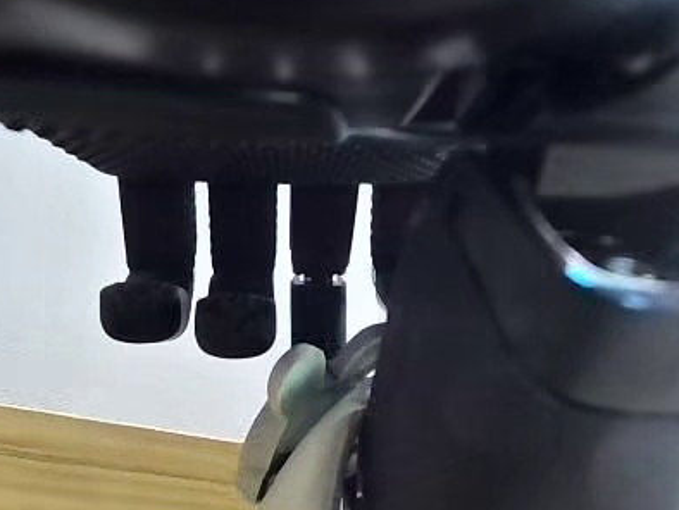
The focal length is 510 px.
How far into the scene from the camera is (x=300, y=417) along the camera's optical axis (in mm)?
97

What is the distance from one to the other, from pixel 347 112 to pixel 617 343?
3.3 centimetres

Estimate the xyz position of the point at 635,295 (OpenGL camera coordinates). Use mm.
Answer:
(23, -3, -43)

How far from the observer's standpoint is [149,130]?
0.190 ft

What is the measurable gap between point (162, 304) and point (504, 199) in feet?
0.293

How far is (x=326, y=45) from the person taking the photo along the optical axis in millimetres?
48

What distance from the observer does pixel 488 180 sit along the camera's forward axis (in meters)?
0.052

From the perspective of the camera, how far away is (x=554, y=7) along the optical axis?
45 millimetres

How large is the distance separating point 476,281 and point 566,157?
0.014 metres

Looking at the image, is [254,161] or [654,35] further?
[254,161]

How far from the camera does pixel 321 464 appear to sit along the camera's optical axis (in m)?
0.068

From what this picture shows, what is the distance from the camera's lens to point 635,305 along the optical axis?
0.142 ft

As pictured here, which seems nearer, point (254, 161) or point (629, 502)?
point (629, 502)

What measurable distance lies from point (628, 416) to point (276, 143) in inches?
1.85

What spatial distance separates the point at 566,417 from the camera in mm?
48

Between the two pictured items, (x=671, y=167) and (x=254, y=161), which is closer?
(x=671, y=167)

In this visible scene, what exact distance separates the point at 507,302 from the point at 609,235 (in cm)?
1.3

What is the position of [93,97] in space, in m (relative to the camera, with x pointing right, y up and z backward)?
(-0.025, 0.016, -0.051)

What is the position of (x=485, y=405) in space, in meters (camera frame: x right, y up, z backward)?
(0.014, -0.015, -0.051)

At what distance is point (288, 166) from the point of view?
0.260 feet

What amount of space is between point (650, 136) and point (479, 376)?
27 millimetres
